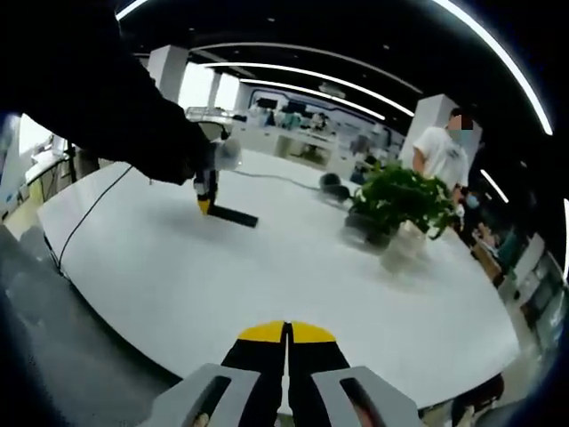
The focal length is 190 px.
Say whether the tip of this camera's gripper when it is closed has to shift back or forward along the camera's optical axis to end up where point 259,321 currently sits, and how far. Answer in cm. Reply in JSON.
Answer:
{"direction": "forward", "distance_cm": 13.5}

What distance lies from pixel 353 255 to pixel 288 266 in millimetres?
195

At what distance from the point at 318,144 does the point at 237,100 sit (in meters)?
3.48

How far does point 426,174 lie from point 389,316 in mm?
1179

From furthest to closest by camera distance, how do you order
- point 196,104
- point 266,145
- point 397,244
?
point 196,104 → point 266,145 → point 397,244

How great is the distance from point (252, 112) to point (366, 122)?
3.07 metres

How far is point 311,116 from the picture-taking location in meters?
4.14

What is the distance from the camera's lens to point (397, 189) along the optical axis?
0.46 m

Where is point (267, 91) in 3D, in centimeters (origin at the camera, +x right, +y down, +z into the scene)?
(-47.9, -376.9, 406.2)

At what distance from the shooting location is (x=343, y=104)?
3.88 metres

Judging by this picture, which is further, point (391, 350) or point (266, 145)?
point (266, 145)

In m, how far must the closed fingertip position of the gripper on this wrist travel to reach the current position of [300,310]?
0.19

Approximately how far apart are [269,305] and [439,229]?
596 millimetres

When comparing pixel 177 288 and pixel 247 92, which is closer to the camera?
pixel 177 288

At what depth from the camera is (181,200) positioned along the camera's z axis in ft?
1.55

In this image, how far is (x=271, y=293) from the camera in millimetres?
314

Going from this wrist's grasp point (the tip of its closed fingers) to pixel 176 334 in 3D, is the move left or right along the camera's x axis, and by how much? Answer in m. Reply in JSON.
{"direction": "left", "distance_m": 0.163}

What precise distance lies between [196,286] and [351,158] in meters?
2.60

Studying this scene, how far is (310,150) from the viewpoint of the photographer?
335.0 centimetres

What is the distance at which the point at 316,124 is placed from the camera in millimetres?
3973

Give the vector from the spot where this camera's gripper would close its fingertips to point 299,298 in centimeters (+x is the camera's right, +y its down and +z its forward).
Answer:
(1.4, 6.7, 19.2)

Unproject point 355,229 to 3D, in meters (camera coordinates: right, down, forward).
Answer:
(0.201, -0.003, 0.511)

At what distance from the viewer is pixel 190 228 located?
1.290 ft

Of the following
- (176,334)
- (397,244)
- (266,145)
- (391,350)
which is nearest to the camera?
(176,334)

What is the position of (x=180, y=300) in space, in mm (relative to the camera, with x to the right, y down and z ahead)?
(-164, 111, 249)

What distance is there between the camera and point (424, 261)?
544 mm

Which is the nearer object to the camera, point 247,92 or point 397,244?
point 397,244
